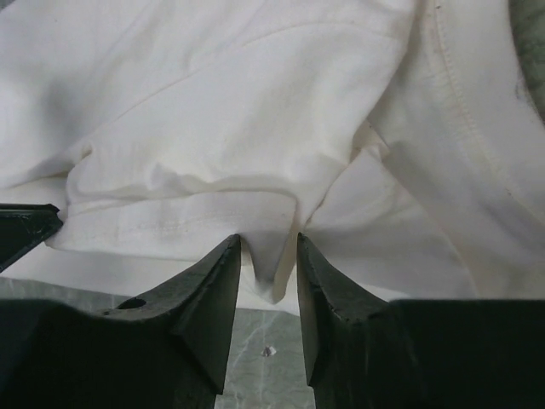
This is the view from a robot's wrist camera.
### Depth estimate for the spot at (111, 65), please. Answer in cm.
21.6 cm.

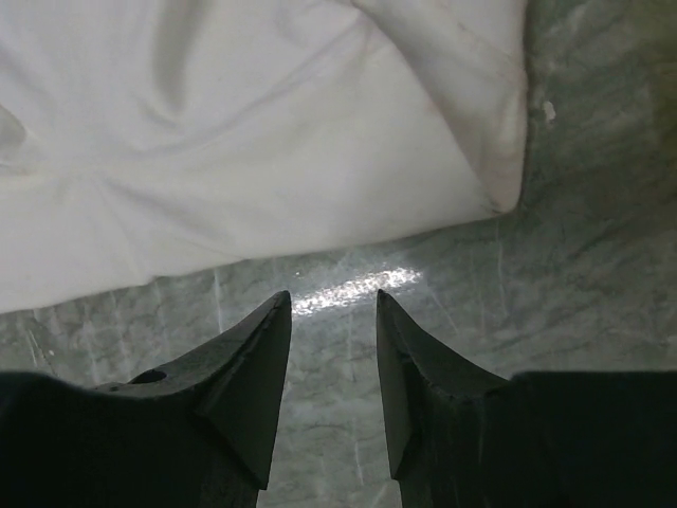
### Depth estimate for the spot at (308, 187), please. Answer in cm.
19.1 cm.

